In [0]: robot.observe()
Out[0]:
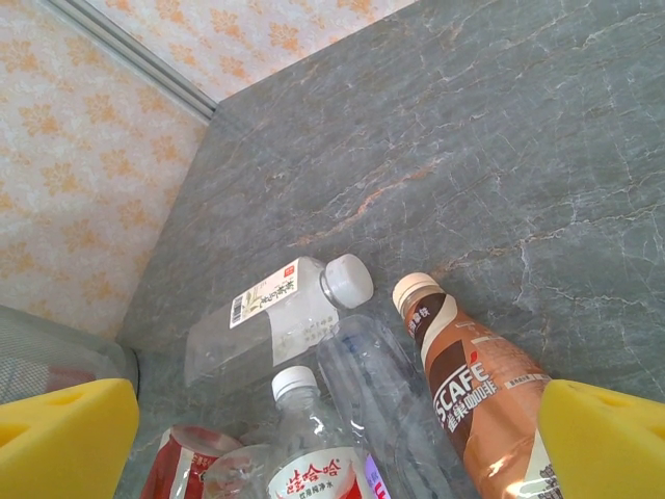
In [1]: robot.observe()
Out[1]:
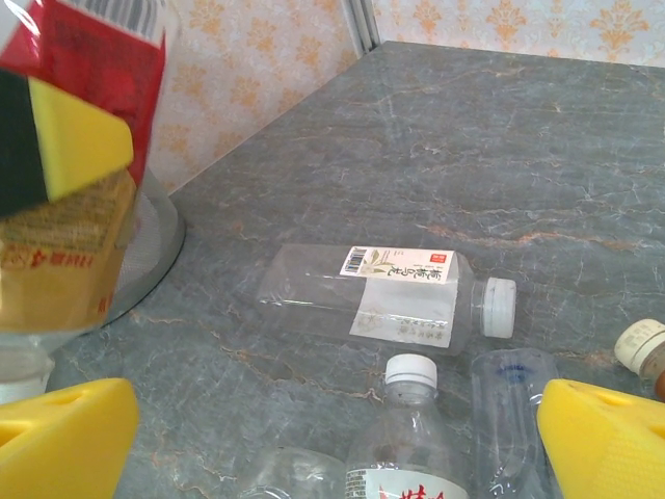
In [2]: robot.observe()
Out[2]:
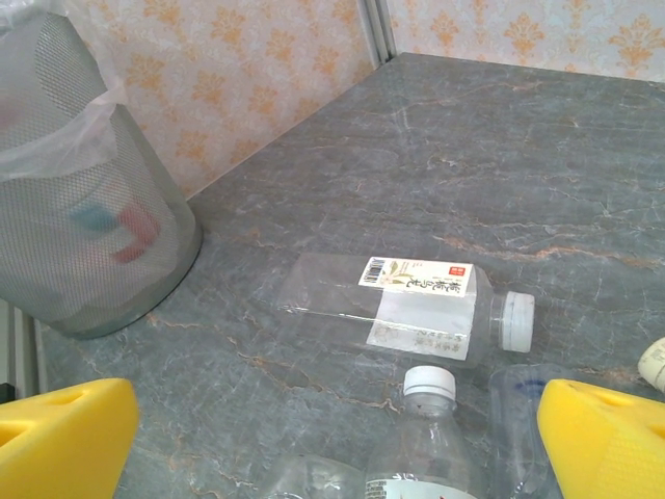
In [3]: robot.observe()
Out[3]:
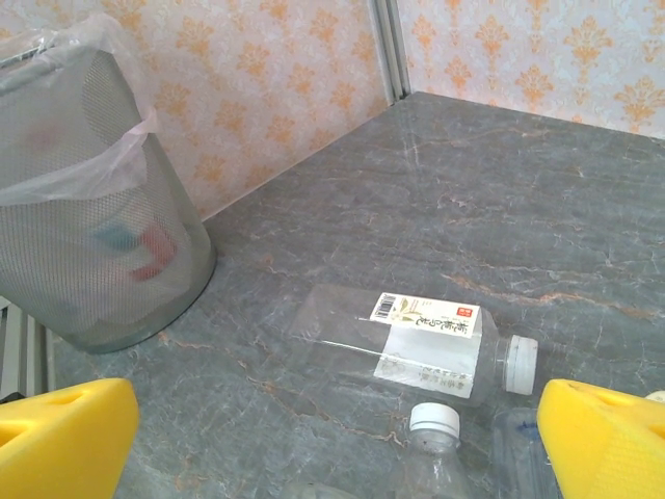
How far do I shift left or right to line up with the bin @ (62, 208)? Left by 9.4 inches
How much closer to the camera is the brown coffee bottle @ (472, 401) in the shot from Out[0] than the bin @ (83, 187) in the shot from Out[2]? 6.7 inches
